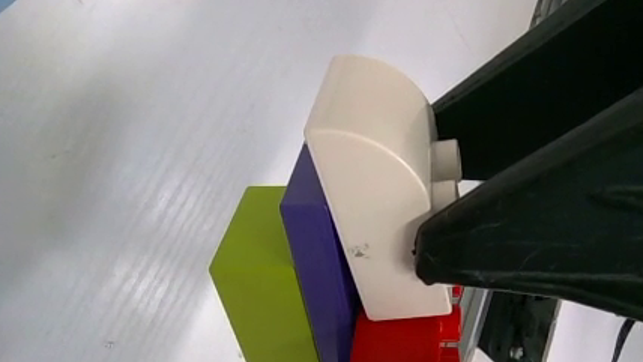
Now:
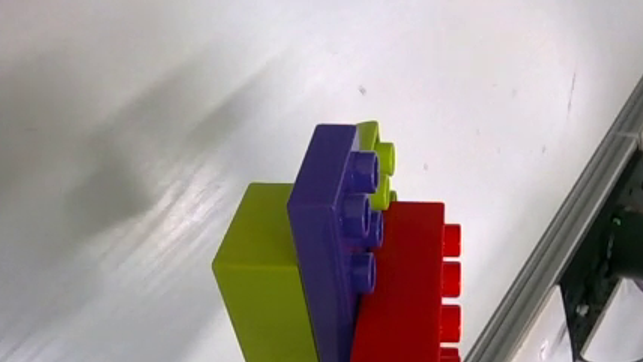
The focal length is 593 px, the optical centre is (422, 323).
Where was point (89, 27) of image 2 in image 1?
out of view
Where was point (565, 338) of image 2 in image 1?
out of view
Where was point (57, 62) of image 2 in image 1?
out of view
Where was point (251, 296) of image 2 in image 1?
moved
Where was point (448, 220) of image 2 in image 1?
out of view
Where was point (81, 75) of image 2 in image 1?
out of view
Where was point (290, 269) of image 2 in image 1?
moved
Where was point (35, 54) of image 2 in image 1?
out of view
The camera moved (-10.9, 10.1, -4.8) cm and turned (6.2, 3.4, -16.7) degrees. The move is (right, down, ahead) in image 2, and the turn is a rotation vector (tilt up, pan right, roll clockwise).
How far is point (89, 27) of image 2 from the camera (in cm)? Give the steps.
In image 1: out of view, so can't triangulate
Estimated depth: about 17.4 cm
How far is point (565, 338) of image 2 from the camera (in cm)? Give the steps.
In image 1: out of view, so can't triangulate
Estimated depth: about 52.4 cm
